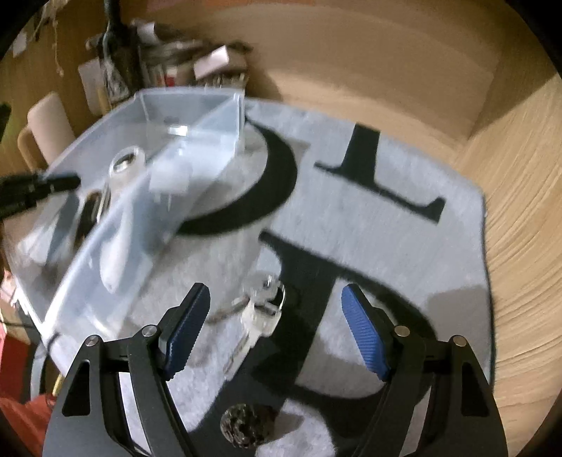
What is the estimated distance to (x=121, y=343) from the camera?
0.209 feet

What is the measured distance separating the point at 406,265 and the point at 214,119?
0.215 m

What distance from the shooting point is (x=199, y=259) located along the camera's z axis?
164 millimetres

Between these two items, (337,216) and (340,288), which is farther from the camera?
(337,216)

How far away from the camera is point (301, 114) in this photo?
11.94 inches

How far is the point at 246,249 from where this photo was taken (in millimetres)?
172

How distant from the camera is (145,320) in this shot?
0.132 meters

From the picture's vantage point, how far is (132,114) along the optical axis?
8.29 inches

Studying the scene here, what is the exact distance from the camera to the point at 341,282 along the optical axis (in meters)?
0.159

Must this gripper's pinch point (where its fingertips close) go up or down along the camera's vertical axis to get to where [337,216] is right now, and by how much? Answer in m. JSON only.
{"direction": "up", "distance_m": 0.052}

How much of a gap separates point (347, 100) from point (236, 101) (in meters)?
0.234

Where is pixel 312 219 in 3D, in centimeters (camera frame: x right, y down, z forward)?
(3.4, -1.2, 19.2)

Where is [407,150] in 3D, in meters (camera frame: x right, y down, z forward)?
(0.193, -0.121, 0.258)

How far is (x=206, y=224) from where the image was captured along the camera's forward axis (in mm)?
183

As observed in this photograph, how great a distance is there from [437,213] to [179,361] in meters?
0.279

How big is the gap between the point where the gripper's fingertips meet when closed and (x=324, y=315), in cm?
4.3

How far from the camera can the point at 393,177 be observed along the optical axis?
234 mm

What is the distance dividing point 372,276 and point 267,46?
15.60 inches

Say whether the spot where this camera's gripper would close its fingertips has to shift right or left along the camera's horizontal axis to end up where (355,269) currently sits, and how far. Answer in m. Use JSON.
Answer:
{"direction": "right", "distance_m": 0.064}

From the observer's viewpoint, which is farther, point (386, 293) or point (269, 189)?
point (269, 189)

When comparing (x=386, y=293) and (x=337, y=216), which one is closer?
(x=386, y=293)

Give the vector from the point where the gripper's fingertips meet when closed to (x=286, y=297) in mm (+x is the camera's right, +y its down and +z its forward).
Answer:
(7, 10, 22)

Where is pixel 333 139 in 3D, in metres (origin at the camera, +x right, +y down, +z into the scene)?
(0.079, -0.128, 0.269)

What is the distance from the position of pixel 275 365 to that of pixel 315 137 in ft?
0.868

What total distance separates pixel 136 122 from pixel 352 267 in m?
0.315

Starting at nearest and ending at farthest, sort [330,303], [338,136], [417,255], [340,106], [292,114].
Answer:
[330,303] < [417,255] < [338,136] < [292,114] < [340,106]

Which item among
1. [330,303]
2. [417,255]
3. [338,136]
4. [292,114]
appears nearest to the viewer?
[330,303]
